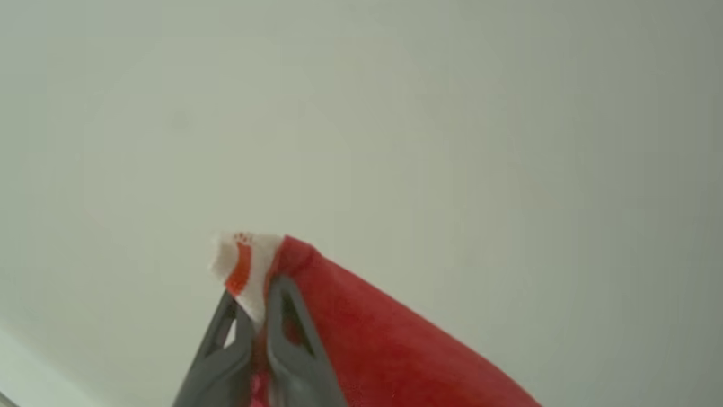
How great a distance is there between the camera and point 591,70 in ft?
1.385

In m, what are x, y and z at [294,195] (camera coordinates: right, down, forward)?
(-0.072, -0.009, 0.474)

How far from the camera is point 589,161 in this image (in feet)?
1.398

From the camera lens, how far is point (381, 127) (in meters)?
0.453

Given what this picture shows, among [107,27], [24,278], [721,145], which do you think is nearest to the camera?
[721,145]

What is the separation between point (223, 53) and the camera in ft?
1.499

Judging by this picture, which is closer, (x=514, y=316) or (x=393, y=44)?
(x=393, y=44)

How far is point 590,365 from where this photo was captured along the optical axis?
0.488 metres

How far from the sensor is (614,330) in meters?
0.465

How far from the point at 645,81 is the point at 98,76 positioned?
516 mm

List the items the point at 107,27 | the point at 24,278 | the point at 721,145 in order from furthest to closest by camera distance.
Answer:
the point at 24,278
the point at 107,27
the point at 721,145

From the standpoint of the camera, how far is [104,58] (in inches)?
18.59

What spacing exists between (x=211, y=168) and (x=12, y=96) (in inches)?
10.70

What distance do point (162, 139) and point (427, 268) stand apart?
326 mm

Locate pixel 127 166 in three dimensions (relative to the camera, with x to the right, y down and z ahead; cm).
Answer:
(-27.3, -4.7, 49.4)

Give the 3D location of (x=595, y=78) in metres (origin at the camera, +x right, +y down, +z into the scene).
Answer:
(0.189, -0.099, 0.420)

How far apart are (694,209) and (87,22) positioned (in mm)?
603

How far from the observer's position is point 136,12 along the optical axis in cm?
45.9

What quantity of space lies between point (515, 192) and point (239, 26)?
31.1cm

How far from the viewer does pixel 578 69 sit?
42.6 cm

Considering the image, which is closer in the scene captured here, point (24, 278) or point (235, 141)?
point (235, 141)

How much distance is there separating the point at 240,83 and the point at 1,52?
1.000 ft
